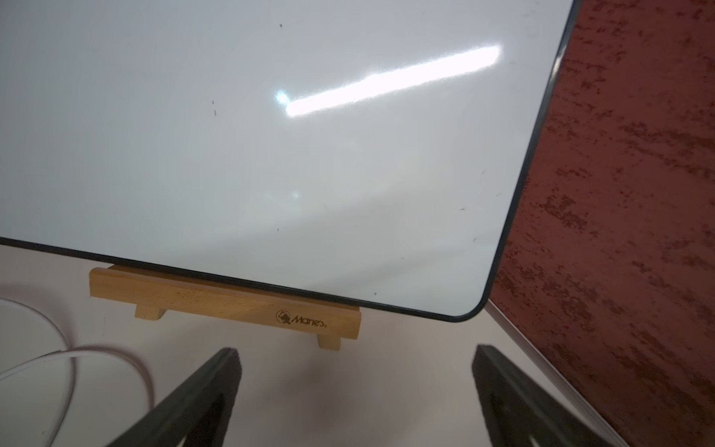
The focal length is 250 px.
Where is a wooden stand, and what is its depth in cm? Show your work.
Position in the image: (216, 298)
Edge pixels: (89, 285), (359, 331)
Apparent size = √((359 − 89)² + (331 − 285)²) = 274 px
Actual size ≈ 19.1 cm
Depth = focal length × actual size ÷ apparent size = 250 × 19.1 ÷ 274 = 17.4 cm
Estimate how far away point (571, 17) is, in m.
0.15
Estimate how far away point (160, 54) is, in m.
0.16
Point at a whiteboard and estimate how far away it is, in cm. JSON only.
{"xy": [270, 135], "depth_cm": 16.9}
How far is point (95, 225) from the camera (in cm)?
18.2
